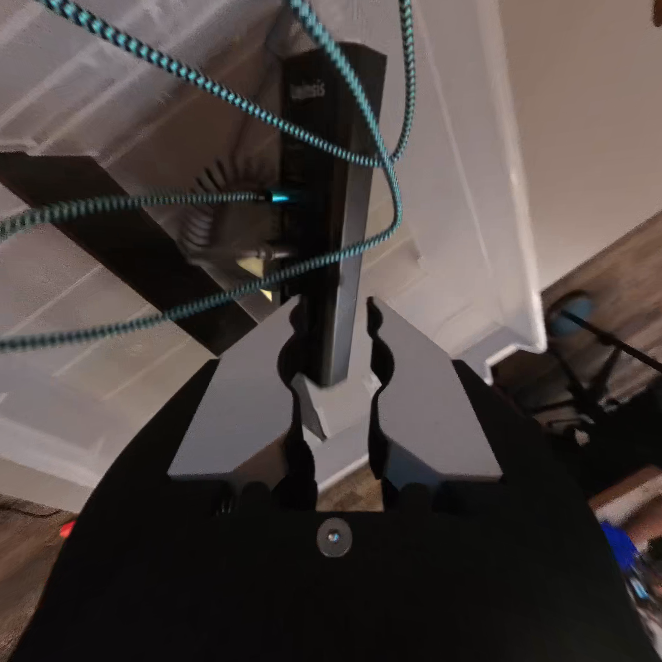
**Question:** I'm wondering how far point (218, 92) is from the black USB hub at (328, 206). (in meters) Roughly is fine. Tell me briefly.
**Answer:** Looks like 0.05 metres.

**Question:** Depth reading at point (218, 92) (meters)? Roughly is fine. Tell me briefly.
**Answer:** 0.09 metres, roughly.

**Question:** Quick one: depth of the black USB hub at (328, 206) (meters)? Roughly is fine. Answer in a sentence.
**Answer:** It's roughly 0.12 metres from the lens.

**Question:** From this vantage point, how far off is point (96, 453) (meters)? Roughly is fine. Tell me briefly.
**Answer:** 0.21 metres, roughly.

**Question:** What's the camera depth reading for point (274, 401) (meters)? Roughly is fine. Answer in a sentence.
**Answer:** I'd say 0.08 metres.

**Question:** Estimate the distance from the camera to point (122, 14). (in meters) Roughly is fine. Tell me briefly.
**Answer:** Estimated at 0.08 metres.

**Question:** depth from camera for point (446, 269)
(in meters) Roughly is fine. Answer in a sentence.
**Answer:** Point (446, 269) sits about 0.24 metres away.

